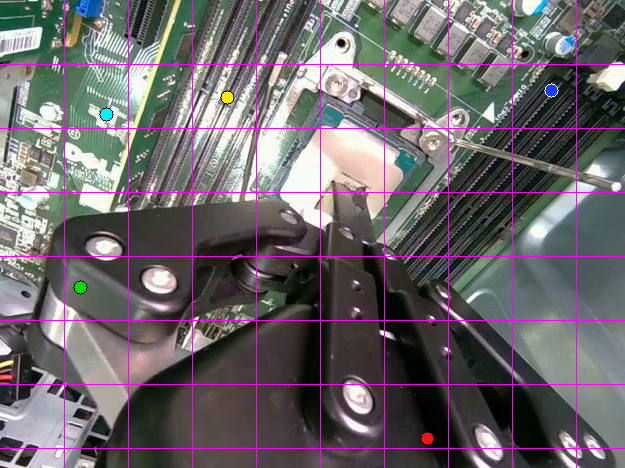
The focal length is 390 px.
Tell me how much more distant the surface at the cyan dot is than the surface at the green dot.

~97 millimeters

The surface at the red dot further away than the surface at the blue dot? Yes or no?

No

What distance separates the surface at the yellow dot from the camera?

~155 millimeters

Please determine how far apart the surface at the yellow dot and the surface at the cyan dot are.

~53 millimeters

